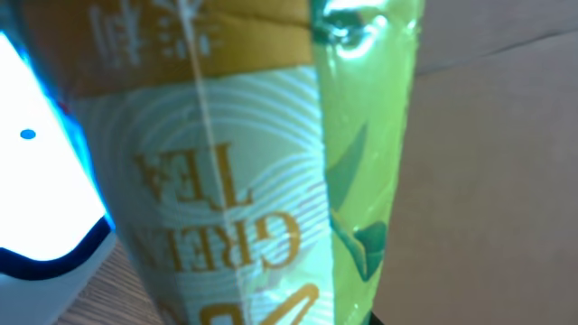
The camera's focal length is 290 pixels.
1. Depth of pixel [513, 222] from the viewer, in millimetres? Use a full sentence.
Measured from the camera, pixel [513, 222] is 268 mm away.
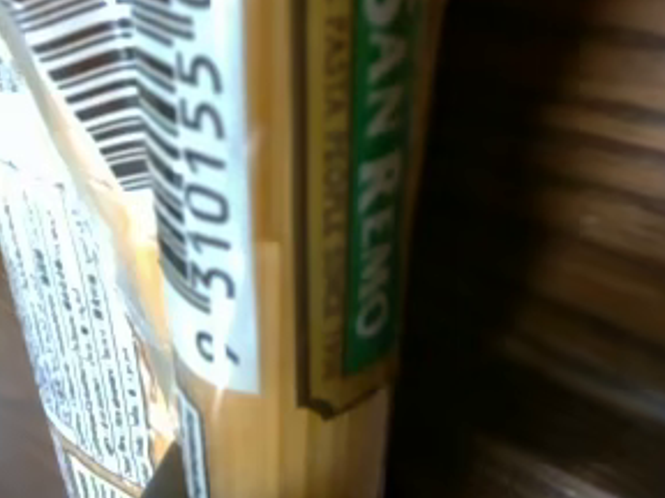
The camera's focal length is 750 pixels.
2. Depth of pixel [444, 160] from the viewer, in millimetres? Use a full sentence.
Measured from the camera, pixel [444, 160] is 86 mm away.
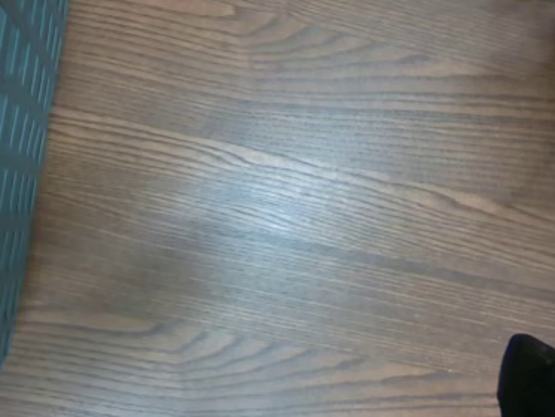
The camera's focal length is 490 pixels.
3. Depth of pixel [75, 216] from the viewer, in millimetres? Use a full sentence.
Measured from the camera, pixel [75, 216] is 396 mm away.
